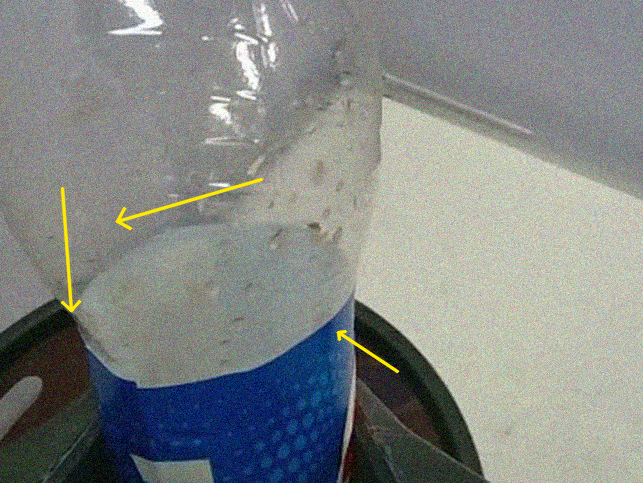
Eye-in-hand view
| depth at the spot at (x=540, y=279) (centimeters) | 59.0 |
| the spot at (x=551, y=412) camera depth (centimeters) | 51.0 |
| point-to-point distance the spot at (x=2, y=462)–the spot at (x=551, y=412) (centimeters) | 48.3 |
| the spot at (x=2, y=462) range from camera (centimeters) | 8.6 |
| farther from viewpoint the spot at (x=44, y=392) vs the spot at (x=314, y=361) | spot at (x=44, y=392) |
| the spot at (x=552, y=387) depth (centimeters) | 52.3 |
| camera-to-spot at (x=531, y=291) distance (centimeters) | 58.1 |
